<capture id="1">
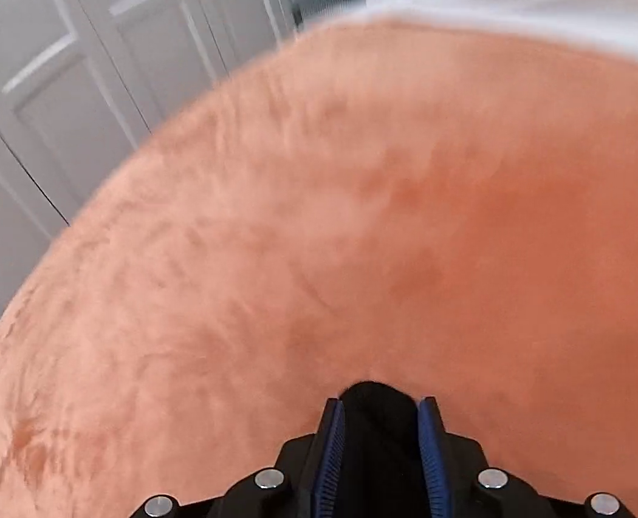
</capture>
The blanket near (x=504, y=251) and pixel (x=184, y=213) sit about 0.29 m from each other.
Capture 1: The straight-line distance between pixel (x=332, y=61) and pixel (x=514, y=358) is 0.54 m.
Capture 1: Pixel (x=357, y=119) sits 0.38 m from the camera.
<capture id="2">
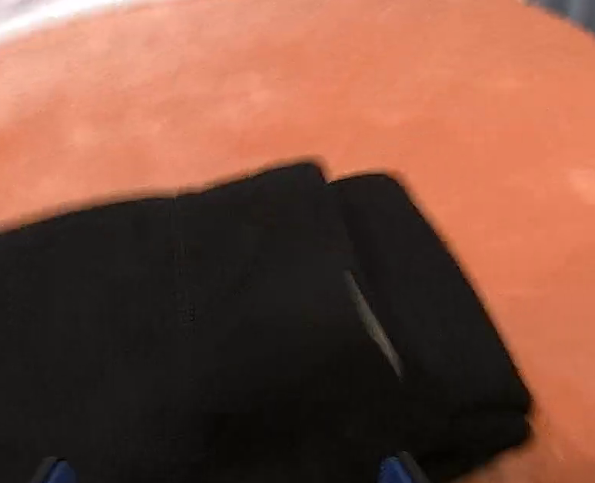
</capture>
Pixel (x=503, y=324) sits 0.25 m from the camera.
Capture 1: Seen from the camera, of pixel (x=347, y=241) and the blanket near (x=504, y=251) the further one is pixel (x=347, y=241).
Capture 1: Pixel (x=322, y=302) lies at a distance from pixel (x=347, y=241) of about 0.05 m.
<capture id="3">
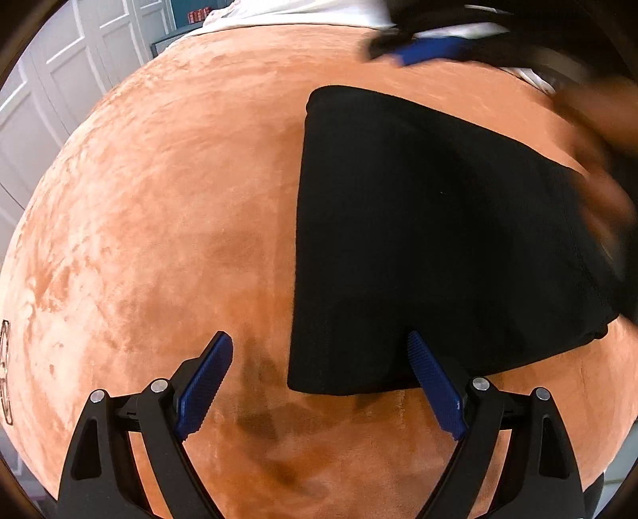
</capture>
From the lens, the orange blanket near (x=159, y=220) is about 0.16 m away.
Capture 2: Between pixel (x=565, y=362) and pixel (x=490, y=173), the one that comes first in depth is pixel (x=565, y=362).
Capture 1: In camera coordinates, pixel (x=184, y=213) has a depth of 0.35 m.
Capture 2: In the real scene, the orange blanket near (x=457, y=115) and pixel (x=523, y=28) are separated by 0.54 m, point to point.
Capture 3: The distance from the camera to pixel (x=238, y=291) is 0.14 m.
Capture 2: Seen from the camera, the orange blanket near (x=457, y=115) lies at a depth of 0.45 m.
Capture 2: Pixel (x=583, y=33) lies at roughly 0.90 m from the camera.
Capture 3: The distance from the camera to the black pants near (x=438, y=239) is 0.13 m.
